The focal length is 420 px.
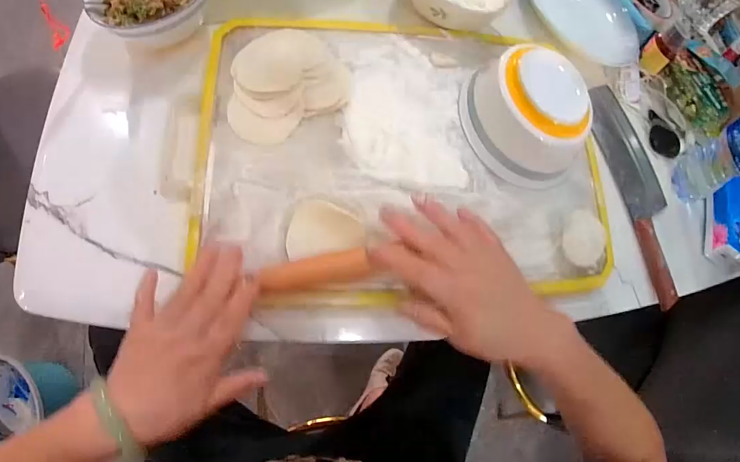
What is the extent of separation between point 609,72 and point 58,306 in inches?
29.05

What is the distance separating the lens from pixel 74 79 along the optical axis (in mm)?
362

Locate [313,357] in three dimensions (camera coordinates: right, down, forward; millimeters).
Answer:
(-137, 337, 1061)

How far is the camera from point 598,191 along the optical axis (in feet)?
1.392

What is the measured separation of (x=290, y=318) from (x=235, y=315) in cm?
6.2

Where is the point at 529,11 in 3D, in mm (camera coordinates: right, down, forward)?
(236, -282, 482)

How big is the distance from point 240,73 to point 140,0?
4.93 inches

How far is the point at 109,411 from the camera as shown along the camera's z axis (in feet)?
0.760

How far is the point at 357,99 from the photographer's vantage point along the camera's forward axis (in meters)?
0.393

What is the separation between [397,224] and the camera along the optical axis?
34.1 cm

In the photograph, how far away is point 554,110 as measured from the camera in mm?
347

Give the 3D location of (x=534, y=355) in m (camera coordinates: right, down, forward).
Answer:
(0.139, 0.103, 0.313)

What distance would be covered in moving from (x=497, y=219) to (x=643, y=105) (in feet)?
1.124

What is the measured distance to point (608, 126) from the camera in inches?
18.52

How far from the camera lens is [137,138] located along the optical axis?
1.187ft

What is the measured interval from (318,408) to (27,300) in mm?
883

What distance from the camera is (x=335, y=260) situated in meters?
0.320
